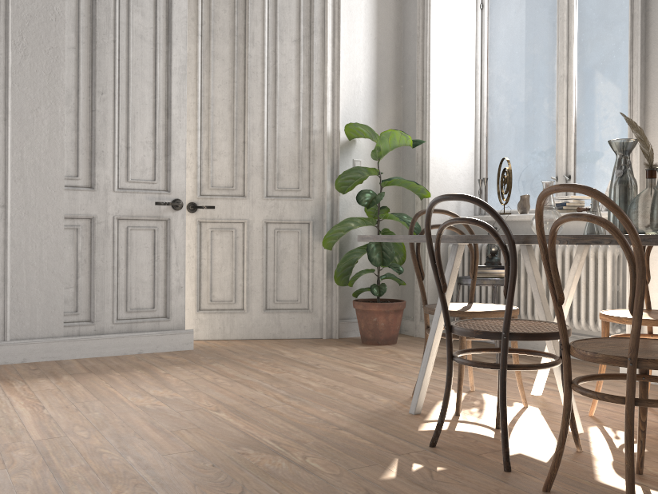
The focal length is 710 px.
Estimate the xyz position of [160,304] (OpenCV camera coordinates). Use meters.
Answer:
(-1.14, 0.38, 4.81)

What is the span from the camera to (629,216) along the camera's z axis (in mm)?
2449

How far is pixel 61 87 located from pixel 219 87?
4.06 ft

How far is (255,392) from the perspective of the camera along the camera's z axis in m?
3.51

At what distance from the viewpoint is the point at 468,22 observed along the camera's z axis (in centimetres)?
561

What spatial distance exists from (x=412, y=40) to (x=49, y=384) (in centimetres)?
369

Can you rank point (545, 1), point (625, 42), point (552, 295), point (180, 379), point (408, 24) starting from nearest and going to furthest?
point (552, 295), point (180, 379), point (625, 42), point (545, 1), point (408, 24)

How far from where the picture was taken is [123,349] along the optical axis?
4627 mm

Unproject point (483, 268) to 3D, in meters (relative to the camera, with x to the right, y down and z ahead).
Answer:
(0.98, 0.14, 4.46)

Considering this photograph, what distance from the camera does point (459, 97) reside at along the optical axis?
18.3 ft

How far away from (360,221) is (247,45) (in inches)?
61.6

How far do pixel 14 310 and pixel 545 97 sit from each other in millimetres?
3828

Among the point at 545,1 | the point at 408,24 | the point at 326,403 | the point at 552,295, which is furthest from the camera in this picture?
the point at 408,24

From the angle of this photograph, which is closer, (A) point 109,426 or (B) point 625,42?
(A) point 109,426

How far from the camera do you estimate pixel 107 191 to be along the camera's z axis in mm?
4611

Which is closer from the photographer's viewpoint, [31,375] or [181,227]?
[31,375]

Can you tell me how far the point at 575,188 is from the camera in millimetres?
1872

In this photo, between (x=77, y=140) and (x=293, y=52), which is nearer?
(x=77, y=140)

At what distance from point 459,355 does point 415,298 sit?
2854 millimetres

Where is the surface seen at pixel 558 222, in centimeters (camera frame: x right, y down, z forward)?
(66, -7, 202)

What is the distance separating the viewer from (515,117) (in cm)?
533

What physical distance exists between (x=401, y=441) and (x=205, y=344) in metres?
2.67

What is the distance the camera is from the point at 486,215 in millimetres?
5282
